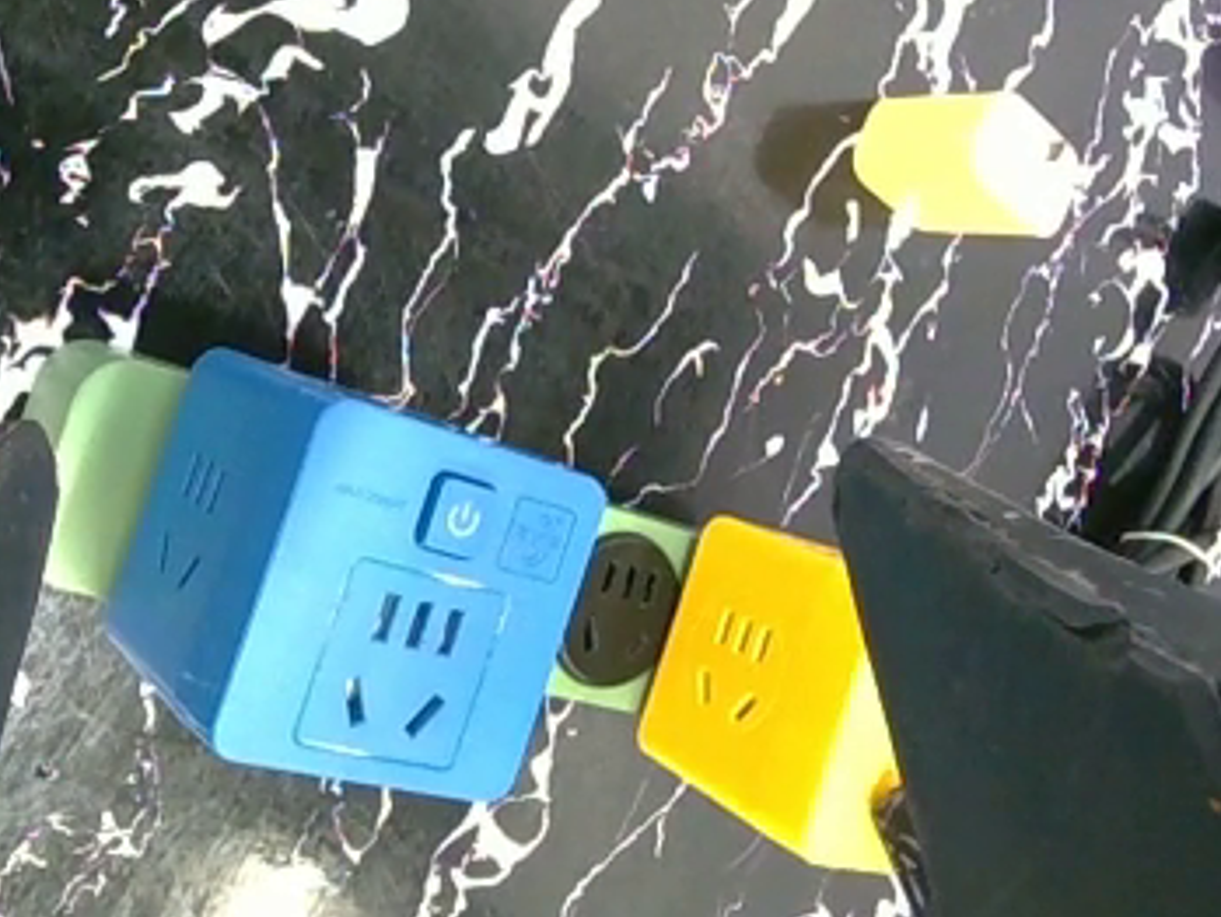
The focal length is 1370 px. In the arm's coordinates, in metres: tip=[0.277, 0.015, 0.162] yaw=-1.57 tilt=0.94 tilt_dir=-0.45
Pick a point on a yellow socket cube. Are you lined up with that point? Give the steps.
Yellow socket cube: pixel (764, 715)
Where the gripper would land if lowered vertically: (73, 350)
Gap right in the image: about 0.129 m
Gap up in the image: about -0.078 m
Image right, in the arm's axes = (cos(yaw), sin(yaw)) = (cos(-1.57), sin(-1.57)) = (0.001, -1.000)
Image up, in the arm's axes = (-sin(yaw), cos(yaw)) = (1.000, 0.001)
Move = gap right * image right + gap up * image up = 0.129 * (0.001, -1.000) + (-0.078) * (1.000, 0.001) = (-0.078, -0.129) m
Goal = tip + move = (0.277, 0.015) + (-0.078, -0.129) = (0.199, -0.114) m
Distance to move = sqrt((-0.078)^2 + (-0.129)^2) = 0.151 m
Lined up (within 0.02 m)? 0.151 >= 0.02, so no
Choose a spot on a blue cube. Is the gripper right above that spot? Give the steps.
Blue cube: pixel (355, 575)
Where the gripper would land if lowered vertically: (73, 350)
Gap right in the image: about 0.021 m
Gap up in the image: about -0.029 m
Image right, in the arm's axes = (cos(yaw), sin(yaw)) = (cos(-1.57), sin(-1.57)) = (0.001, -1.000)
Image up, in the arm's axes = (-sin(yaw), cos(yaw)) = (1.000, 0.001)
Move = gap right * image right + gap up * image up = 0.021 * (0.001, -1.000) + (-0.029) * (1.000, 0.001) = (-0.029, -0.021) m
Goal = tip + move = (0.277, 0.015) + (-0.029, -0.021) = (0.248, -0.006) m
Distance to move = sqrt((-0.029)^2 + (-0.021)^2) = 0.036 m
Lined up (within 0.02 m)? 0.036 >= 0.02, so no
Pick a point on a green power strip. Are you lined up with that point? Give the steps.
Green power strip: pixel (103, 404)
Where the gripper would land if lowered vertically: (73, 350)
Gap right in the image: about 0.000 m
Gap up in the image: about -0.009 m
Image right, in the arm's axes = (cos(yaw), sin(yaw)) = (cos(-1.57), sin(-1.57)) = (0.001, -1.000)
Image up, in the arm's axes = (-sin(yaw), cos(yaw)) = (1.000, 0.001)
Move = gap right * image right + gap up * image up = 0.000 * (0.001, -1.000) + (-0.009) * (1.000, 0.001) = (-0.009, 0.000) m
Goal = tip + move = (0.277, 0.015) + (-0.009, 0.000) = (0.268, 0.015) m
Distance to move = sqrt((-0.009)^2 + 0.000^2) = 0.009 m
Lined up (within 0.02 m)? 0.009 < 0.02, so yes
